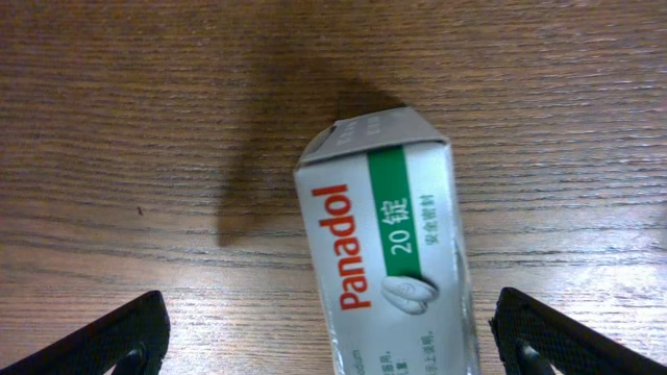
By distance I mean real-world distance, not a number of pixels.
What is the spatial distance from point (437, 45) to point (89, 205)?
0.123 metres

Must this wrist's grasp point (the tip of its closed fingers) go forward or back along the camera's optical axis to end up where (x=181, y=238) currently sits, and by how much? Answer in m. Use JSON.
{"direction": "forward", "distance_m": 0.020}

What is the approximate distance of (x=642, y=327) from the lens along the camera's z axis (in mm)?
110

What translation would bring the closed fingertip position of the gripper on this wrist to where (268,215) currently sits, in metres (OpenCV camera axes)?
(-0.021, -0.025, 0.015)

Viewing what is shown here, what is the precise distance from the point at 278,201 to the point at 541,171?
0.080 metres

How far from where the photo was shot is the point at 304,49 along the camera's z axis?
3.72 inches

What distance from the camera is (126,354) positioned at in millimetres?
78

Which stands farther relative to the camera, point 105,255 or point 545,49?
point 105,255

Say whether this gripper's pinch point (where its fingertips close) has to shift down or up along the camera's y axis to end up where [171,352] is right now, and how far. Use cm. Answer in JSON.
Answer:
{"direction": "down", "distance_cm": 3.0}

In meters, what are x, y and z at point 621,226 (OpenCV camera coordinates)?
(0.087, 0.012, 0.102)

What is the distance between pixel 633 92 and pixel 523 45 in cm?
3.3

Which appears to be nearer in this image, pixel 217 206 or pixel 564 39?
pixel 564 39

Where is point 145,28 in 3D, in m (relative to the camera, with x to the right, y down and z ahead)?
(-0.055, -0.046, 0.096)

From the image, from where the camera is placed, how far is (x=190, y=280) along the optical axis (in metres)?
0.120

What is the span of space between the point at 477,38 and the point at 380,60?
2.7 cm

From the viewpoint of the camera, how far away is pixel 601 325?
111 millimetres

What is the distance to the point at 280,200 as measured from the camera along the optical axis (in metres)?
0.108

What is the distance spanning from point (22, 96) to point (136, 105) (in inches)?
1.47

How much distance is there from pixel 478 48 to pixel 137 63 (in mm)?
98

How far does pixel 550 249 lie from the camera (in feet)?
0.347

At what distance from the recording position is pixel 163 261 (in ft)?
0.390

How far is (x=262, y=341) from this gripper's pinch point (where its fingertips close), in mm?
47

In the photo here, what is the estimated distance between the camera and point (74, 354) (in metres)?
0.063

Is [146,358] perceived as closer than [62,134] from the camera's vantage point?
Yes

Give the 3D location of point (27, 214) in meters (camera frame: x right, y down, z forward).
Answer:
(-0.109, 0.009, 0.118)
